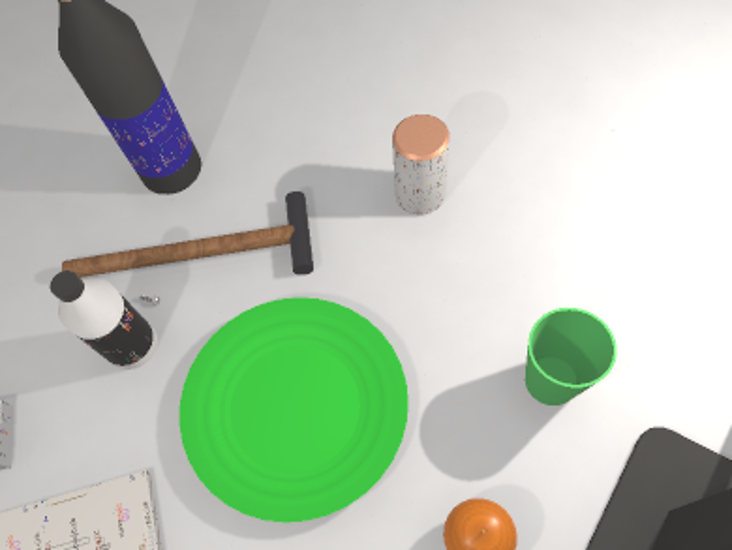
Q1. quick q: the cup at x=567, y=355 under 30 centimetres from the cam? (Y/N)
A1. N.

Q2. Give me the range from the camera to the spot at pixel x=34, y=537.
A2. 70.5 centimetres.

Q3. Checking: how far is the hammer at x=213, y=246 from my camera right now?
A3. 84.7 centimetres.

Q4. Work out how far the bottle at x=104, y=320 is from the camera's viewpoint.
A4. 69.7 centimetres.

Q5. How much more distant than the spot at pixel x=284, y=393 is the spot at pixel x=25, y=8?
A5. 33.8 centimetres.

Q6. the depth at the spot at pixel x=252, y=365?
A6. 79.0 centimetres.

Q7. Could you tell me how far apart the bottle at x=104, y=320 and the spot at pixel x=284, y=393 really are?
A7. 21.8 centimetres.

